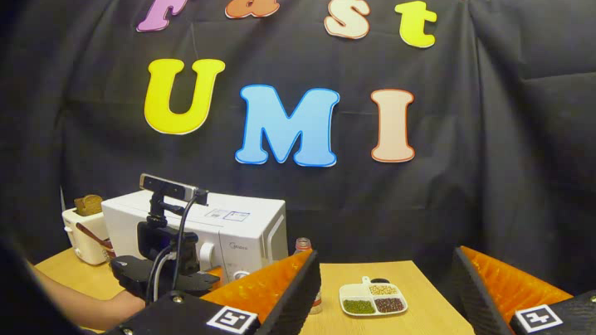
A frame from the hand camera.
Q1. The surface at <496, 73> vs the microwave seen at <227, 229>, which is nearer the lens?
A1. The microwave seen at <227, 229>

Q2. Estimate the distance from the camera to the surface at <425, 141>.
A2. About 86.8 centimeters

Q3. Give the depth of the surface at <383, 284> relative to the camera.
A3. About 65.5 centimeters

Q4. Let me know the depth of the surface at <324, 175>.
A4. About 92.0 centimeters

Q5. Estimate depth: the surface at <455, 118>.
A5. About 82.1 centimeters

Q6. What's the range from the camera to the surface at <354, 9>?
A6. About 88.4 centimeters

